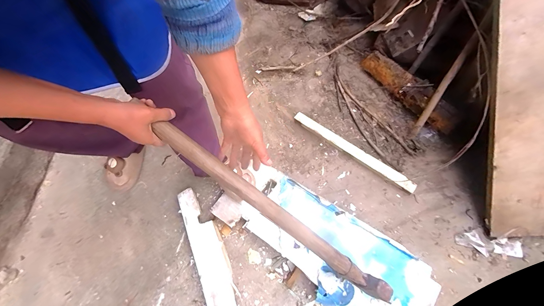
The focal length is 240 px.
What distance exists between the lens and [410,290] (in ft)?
2.013

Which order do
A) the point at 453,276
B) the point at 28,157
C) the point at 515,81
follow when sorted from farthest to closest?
the point at 28,157 → the point at 453,276 → the point at 515,81

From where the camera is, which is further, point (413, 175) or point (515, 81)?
point (413, 175)

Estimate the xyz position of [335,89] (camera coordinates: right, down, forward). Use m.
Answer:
(0.267, -0.267, 1.028)

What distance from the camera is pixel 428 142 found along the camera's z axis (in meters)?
0.891

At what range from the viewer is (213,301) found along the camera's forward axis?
2.172 ft

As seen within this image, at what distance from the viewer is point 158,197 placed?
85.2cm

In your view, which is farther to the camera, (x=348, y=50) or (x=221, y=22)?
(x=348, y=50)

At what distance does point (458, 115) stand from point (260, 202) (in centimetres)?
78.7

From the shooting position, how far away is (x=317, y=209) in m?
0.759

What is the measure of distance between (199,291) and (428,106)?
95.0 cm

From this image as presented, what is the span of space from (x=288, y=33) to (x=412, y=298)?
1143 mm

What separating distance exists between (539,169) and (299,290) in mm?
740

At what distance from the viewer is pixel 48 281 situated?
0.732 meters

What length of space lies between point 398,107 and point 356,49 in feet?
1.152

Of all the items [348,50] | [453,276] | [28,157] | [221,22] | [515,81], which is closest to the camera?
[221,22]

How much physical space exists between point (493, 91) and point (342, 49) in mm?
634

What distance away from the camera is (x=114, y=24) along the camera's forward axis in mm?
392

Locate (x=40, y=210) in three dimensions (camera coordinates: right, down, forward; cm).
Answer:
(-78.1, 19.5, 82.5)

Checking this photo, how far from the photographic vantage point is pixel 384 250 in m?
0.671

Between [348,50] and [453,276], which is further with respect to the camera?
[348,50]

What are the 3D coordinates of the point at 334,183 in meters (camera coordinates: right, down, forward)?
(0.215, 0.105, 0.847)

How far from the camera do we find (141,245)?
0.771m
